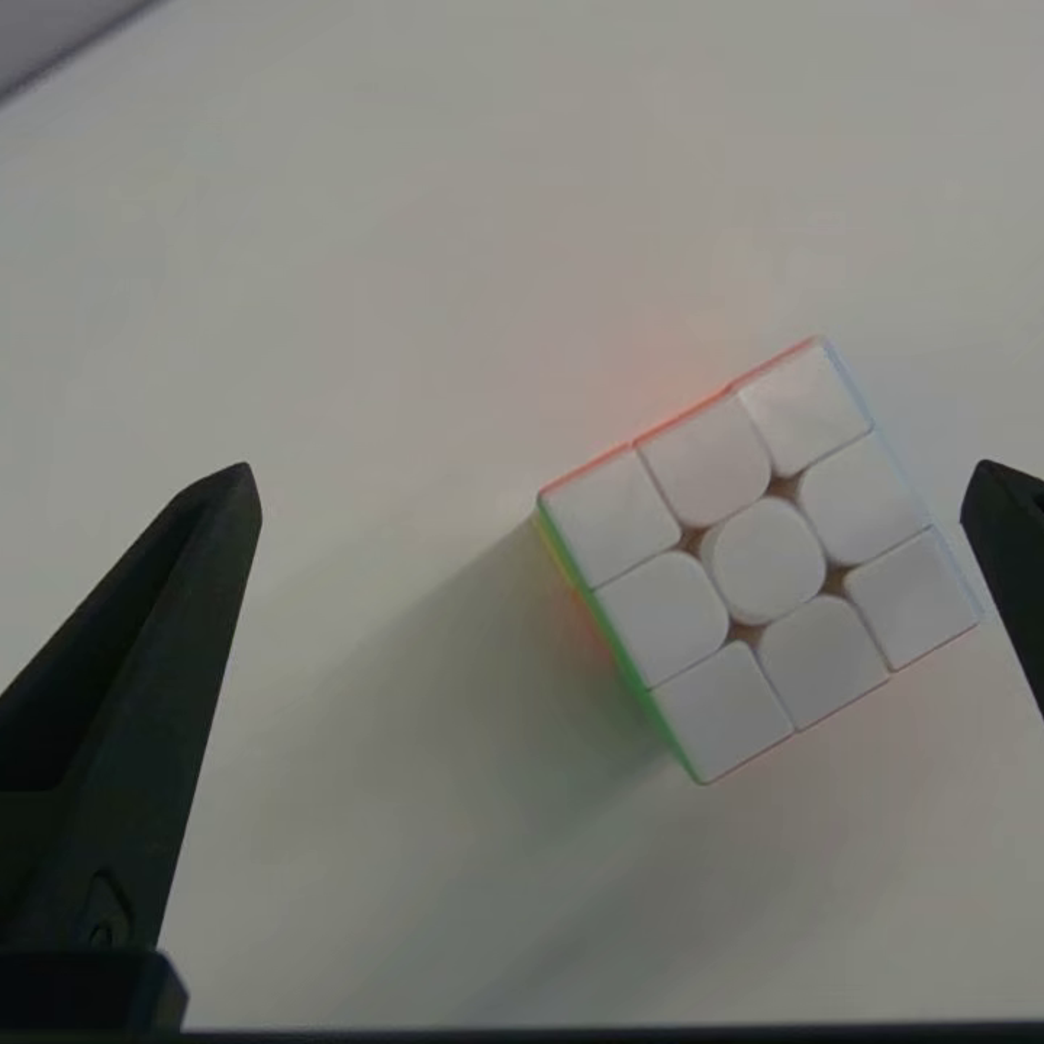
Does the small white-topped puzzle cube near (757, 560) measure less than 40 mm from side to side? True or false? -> false
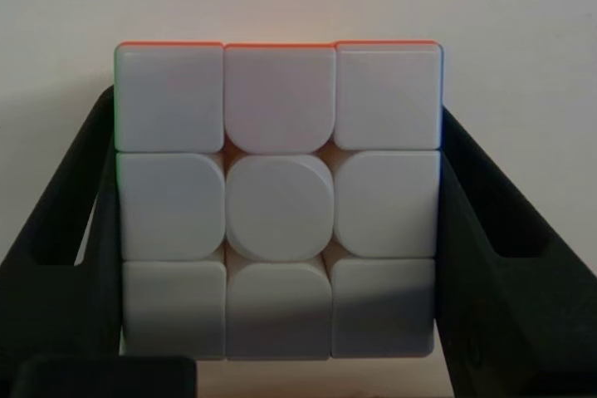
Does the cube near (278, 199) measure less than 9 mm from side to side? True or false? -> false
